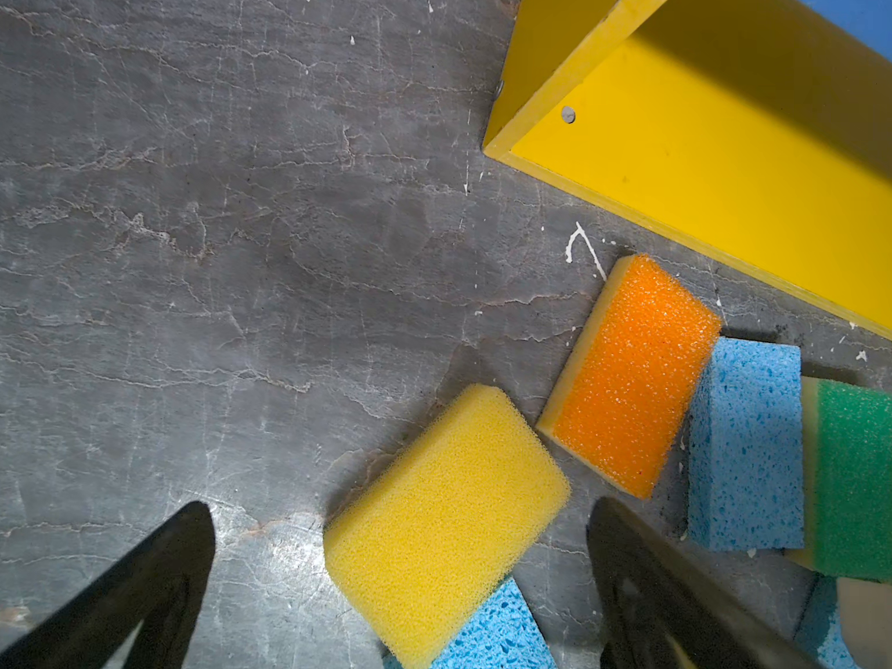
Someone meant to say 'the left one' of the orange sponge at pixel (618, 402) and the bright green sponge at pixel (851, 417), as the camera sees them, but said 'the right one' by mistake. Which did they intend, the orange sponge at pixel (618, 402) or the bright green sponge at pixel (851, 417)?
the orange sponge
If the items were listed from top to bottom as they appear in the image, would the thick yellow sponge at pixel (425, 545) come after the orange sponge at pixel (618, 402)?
yes
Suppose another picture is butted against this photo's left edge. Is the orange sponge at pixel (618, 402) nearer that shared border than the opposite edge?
no
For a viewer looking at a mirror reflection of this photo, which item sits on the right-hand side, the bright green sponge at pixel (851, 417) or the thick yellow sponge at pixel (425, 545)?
the thick yellow sponge
